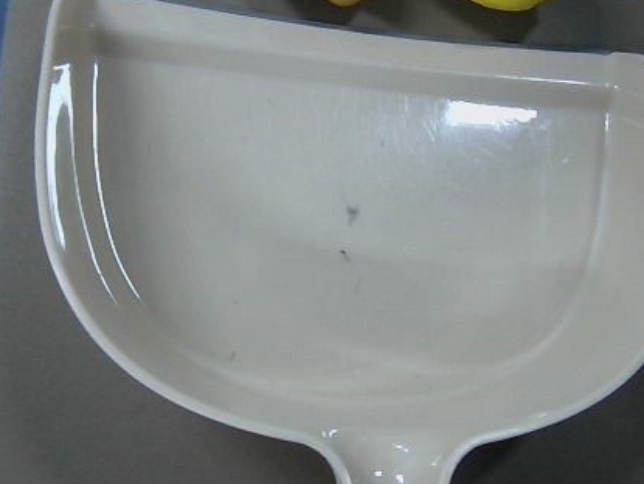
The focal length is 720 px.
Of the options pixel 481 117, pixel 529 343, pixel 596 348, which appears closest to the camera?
pixel 596 348

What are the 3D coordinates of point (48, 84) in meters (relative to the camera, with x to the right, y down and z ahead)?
(-0.094, -0.054, 0.259)

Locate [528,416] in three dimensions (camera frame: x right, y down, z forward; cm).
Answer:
(6.5, 5.5, 22.2)

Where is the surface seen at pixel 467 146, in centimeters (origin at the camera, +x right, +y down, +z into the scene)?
(5.9, -3.9, 29.0)

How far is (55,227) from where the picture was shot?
24.5cm

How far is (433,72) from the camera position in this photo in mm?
296

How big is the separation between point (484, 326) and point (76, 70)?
177mm

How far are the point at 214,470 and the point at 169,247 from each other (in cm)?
8.1

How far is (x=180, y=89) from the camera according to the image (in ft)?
0.921

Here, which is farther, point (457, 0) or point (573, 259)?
point (457, 0)

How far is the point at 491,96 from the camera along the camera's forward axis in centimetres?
29.6

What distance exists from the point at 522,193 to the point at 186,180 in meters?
0.132

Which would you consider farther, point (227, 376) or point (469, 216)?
point (469, 216)

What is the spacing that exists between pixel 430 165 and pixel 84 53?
13.6 cm

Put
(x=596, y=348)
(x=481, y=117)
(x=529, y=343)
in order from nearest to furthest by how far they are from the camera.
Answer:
(x=596, y=348)
(x=529, y=343)
(x=481, y=117)

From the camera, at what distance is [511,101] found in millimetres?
297

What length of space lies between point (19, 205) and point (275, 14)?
123 millimetres

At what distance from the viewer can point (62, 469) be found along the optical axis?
24.4 cm

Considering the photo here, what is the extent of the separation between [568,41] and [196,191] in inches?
6.82

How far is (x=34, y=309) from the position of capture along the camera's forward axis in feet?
0.840

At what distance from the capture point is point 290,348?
10.31 inches

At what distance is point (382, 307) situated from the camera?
270 millimetres
